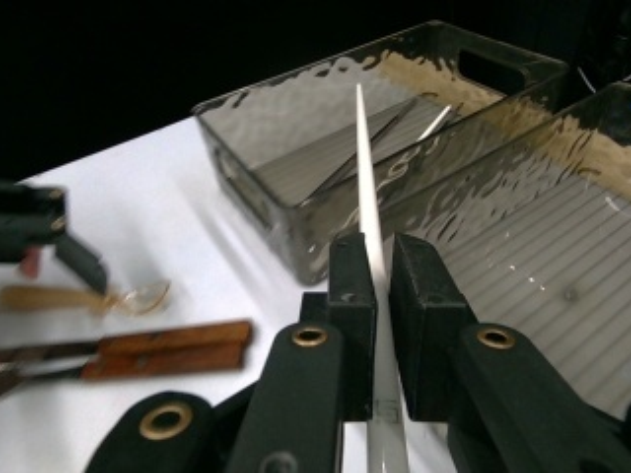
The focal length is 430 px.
Which is farther from the spot the photo was taken from, pixel x=219, y=373 or pixel x=131, y=282?
Answer: pixel x=131, y=282
Which is farther from the spot the photo was taken from, pixel x=194, y=280 or pixel x=280, y=24?
Answer: pixel x=280, y=24
Which is farther from the spot the photo was taken from, pixel x=559, y=339 or pixel x=164, y=223?
Answer: pixel x=164, y=223
the depth at pixel x=30, y=142?
Answer: 0.547 metres
If you measured straight from pixel x=559, y=339 to pixel x=131, y=282 with a ruler, what would you get?
Answer: 0.292 metres
